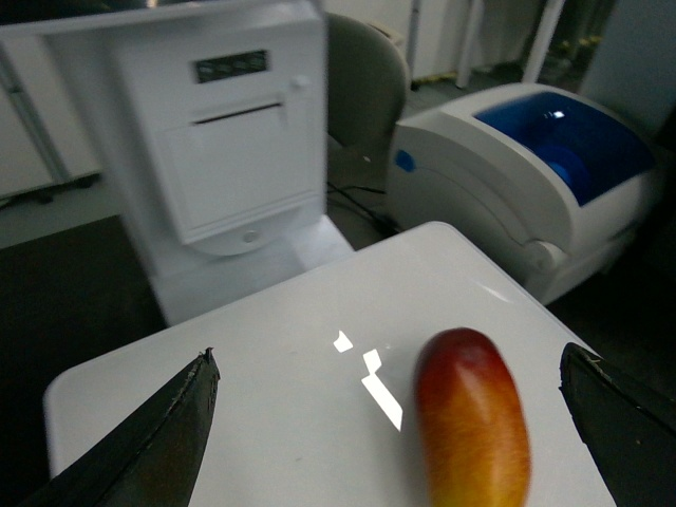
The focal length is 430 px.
How far does the mango at (x=470, y=423) lie from the point of view of this shot?
From the viewpoint of this photo, the mango at (x=470, y=423) is 8.7 inches away.
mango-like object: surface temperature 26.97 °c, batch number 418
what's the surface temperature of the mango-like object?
26.97 °c
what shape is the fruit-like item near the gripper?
a rounded, elongated oval
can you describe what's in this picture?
a gripper's dark fingers reach over a white tabletop with a red and yellow mango-like object on it, with a white machine and a white device with a blue lid behind.
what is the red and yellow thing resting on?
it's on a white surface with rounded corners.
Depth of the surface at (x=157, y=313) from the viewer?
Looking through the camera, the surface at (x=157, y=313) is about 17.0 inches away.
